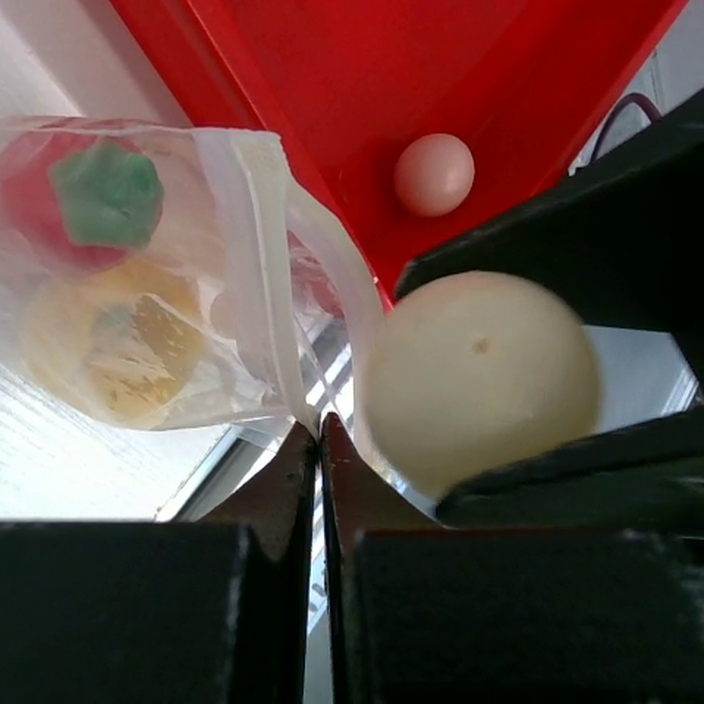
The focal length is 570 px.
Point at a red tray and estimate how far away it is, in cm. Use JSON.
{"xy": [352, 79], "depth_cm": 33.0}
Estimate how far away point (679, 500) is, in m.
0.087
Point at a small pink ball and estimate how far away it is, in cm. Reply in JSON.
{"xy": [433, 175], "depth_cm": 33.0}
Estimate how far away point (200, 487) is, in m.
0.311
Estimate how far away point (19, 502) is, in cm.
25.1
